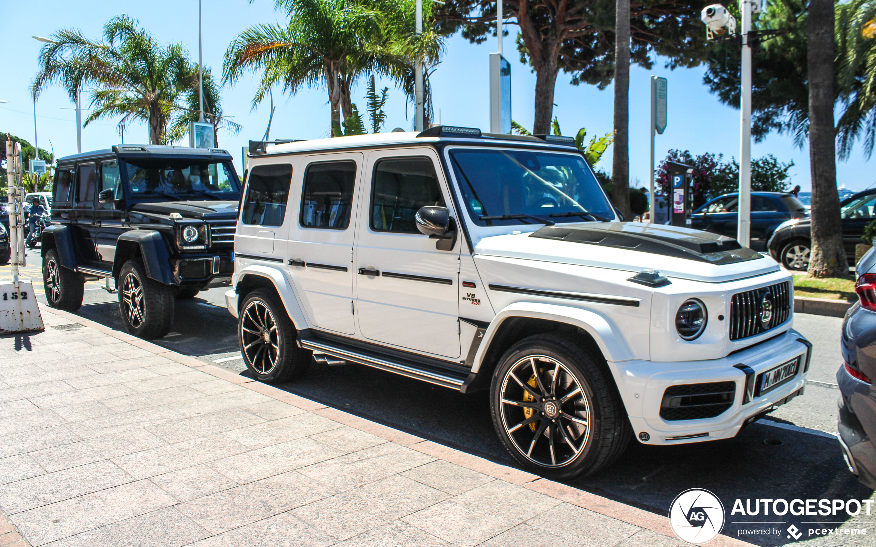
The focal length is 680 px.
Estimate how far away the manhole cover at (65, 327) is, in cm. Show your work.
Opposite edges: (54, 328), (83, 325)
Actual size ≈ 38.1 cm
Size in the image = sqrt((83 - 54)^2 + (328 - 325)^2) = 29 px
Depth = focal length * actual size / size in the image = 680 * 38.1 / 29 = 893.4 cm
